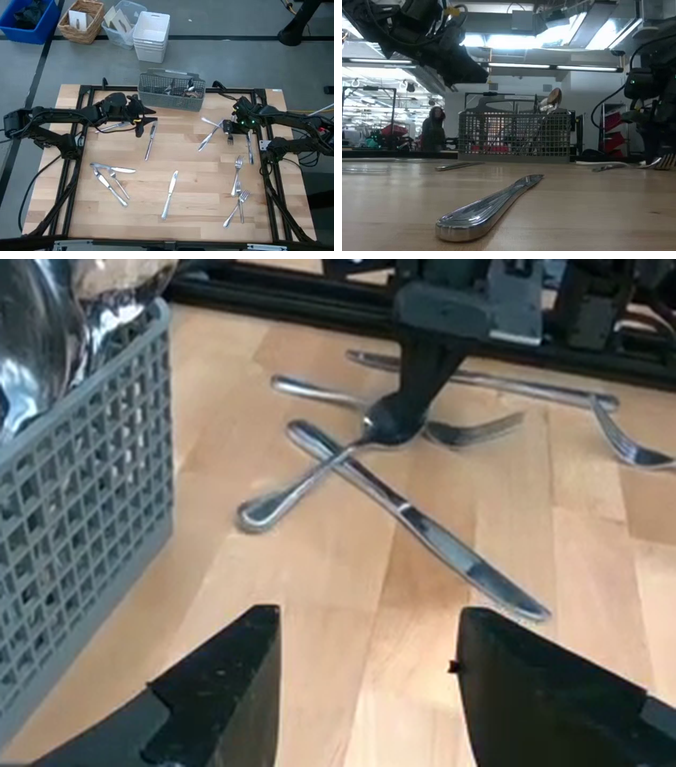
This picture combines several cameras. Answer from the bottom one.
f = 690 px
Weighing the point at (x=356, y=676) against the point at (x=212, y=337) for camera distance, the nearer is the point at (x=356, y=676).
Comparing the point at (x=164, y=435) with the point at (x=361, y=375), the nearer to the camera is the point at (x=164, y=435).
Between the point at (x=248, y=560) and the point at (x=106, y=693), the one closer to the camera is the point at (x=106, y=693).
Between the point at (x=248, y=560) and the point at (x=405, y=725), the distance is 12.6 cm.
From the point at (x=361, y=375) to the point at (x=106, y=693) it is 33.2 cm.
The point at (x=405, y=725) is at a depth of 31.4 cm.
